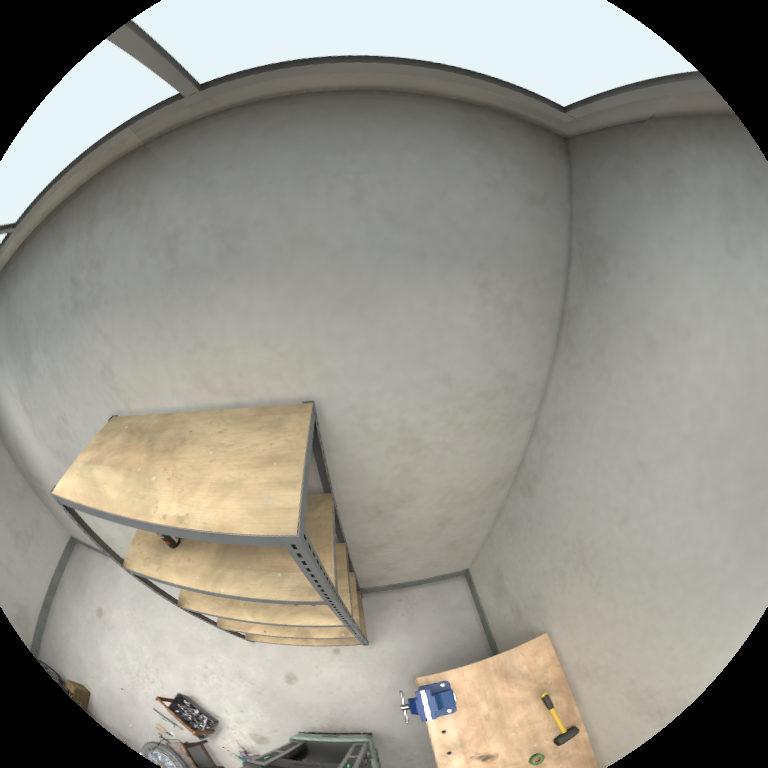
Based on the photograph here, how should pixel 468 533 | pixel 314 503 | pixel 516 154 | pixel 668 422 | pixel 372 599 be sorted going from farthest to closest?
1. pixel 372 599
2. pixel 468 533
3. pixel 314 503
4. pixel 516 154
5. pixel 668 422

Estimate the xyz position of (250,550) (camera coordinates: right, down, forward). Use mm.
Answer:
(-461, 575, 719)

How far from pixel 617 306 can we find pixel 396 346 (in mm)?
671

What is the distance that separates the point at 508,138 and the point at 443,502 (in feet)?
4.707

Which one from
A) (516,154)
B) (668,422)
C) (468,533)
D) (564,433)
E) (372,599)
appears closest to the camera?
(668,422)

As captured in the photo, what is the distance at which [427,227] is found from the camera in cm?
60.7

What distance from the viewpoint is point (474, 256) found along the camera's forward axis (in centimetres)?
65.7

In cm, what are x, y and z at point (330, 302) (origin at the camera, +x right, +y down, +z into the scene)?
(-14.0, -21.3, 66.8)

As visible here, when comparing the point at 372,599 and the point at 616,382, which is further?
the point at 372,599

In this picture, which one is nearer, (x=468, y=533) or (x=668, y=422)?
(x=668, y=422)

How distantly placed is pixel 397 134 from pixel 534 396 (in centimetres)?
98.9

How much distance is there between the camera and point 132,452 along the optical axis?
526mm

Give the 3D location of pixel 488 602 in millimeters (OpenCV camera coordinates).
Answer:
(716, 1497, 1302)

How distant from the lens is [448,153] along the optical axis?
0.507 metres

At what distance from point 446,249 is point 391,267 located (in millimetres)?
159

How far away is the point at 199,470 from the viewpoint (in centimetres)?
50.8

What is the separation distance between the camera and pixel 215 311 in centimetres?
62.2

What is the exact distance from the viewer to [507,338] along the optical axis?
792 millimetres

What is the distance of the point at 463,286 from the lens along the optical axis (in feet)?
2.281

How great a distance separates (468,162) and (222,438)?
100.1 centimetres

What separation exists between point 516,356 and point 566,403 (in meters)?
0.260

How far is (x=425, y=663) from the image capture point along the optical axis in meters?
1.093
